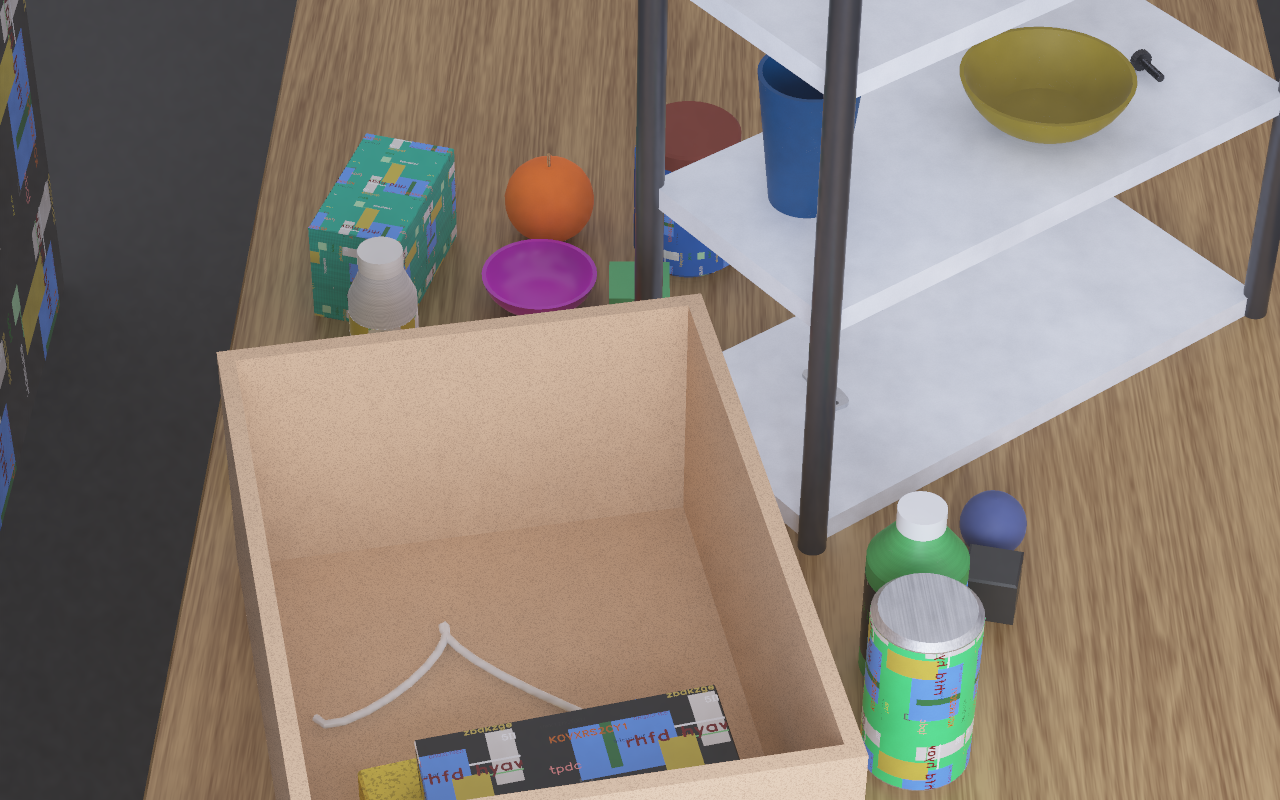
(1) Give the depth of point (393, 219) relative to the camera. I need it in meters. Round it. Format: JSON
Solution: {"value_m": 2.1}
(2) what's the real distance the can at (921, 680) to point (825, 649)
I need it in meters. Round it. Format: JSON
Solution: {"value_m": 0.1}
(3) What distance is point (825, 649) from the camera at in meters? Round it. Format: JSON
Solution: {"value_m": 1.7}
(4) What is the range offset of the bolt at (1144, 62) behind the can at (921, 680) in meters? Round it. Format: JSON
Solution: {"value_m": 0.3}
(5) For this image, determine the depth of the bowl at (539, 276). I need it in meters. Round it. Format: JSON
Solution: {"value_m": 2.2}
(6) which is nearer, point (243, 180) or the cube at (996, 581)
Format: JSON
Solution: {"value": "cube at (996, 581)"}
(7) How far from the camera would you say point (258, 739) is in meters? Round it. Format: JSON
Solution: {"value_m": 1.9}
